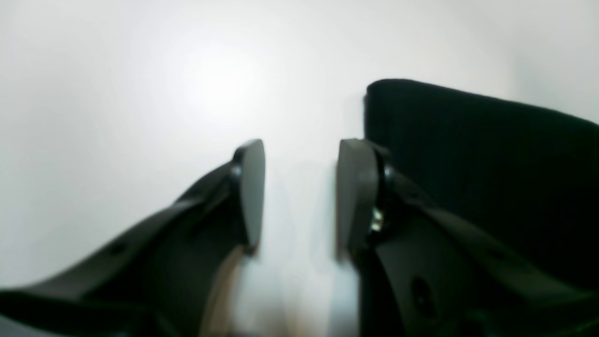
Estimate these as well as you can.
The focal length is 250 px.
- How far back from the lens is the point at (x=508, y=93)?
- Somewhere near 15.3 centimeters.
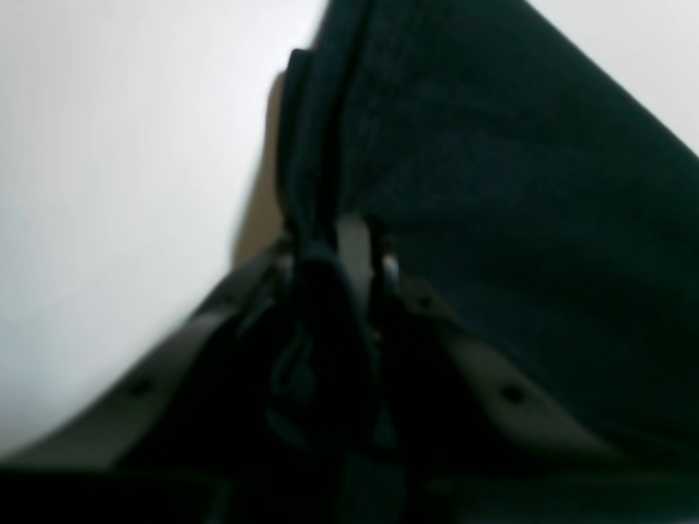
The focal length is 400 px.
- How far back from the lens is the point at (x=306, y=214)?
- Somewhere near 11.7 centimeters.
